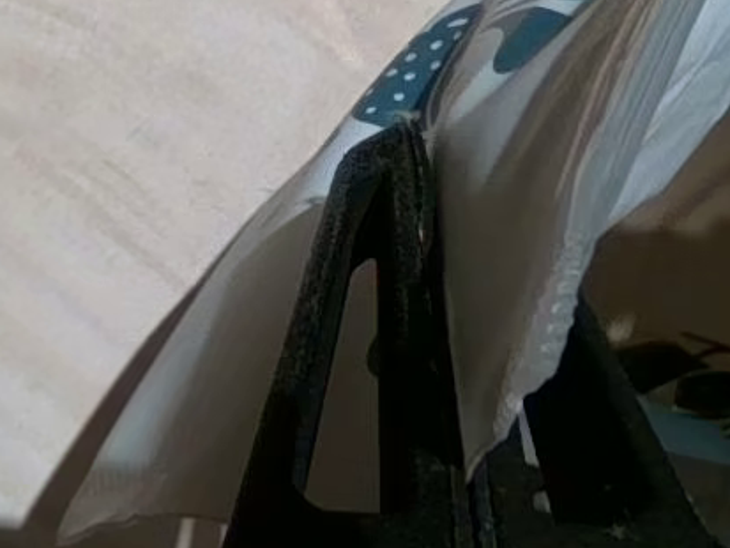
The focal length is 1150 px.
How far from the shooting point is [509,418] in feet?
0.28

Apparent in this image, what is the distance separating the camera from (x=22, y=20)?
236 mm

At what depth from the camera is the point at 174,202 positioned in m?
0.24

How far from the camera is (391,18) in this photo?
0.27m

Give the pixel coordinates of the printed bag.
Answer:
(608, 80)

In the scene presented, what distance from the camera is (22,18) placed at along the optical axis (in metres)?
0.23

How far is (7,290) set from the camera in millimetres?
222

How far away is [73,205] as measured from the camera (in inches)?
9.08

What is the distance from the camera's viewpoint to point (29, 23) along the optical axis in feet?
0.77
